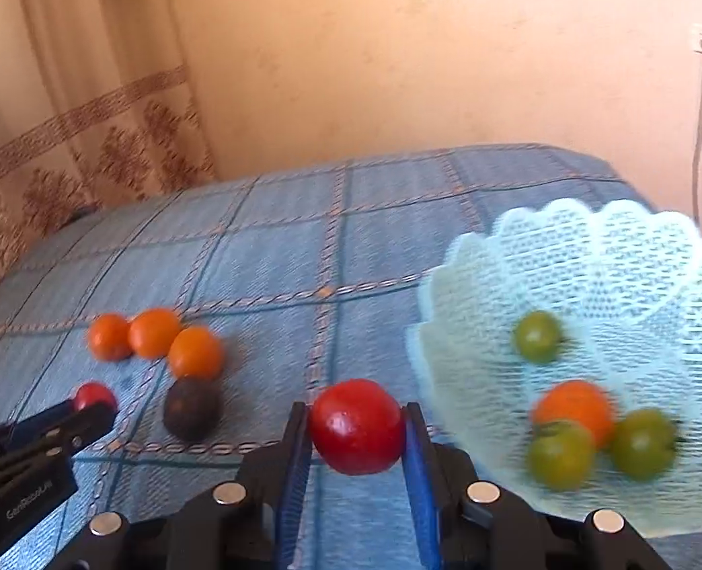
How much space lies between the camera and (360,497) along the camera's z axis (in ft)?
0.578

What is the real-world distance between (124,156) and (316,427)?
2.665ft

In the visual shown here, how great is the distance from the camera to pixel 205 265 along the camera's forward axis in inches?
14.29

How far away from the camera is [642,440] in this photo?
0.130 metres

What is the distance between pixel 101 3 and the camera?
54.7 centimetres

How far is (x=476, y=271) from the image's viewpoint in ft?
0.754

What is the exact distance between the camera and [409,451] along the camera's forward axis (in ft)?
0.328

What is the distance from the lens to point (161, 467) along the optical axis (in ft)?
0.662

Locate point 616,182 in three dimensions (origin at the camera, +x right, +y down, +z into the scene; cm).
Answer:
(28.4, -11.5, 36.9)

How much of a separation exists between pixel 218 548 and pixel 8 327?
456mm

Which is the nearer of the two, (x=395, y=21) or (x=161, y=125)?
(x=395, y=21)

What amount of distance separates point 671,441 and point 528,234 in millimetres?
153

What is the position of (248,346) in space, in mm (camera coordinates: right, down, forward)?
(-70, 41, 274)

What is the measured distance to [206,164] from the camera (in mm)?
1085

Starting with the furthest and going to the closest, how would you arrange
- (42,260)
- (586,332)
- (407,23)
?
(407,23), (42,260), (586,332)

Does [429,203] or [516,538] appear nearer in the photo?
[516,538]

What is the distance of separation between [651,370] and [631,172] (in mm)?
1140
